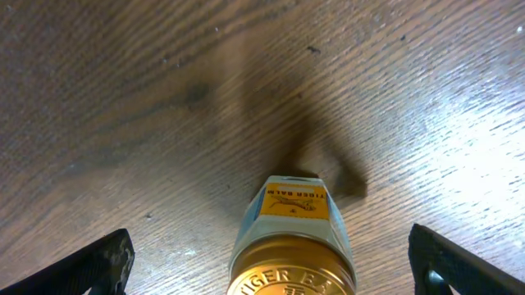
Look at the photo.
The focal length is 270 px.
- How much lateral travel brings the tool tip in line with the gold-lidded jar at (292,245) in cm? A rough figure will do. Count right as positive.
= 1
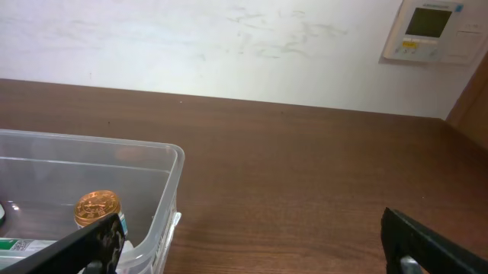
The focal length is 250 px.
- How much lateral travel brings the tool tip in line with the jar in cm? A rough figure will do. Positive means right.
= -14
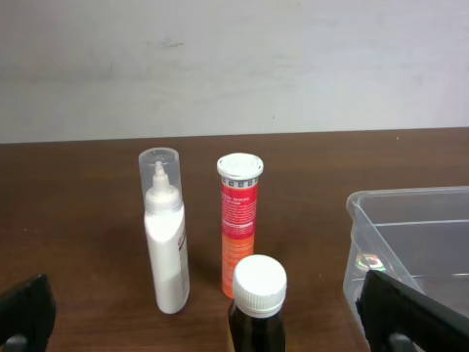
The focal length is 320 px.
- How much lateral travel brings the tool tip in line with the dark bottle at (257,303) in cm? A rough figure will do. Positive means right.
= 3
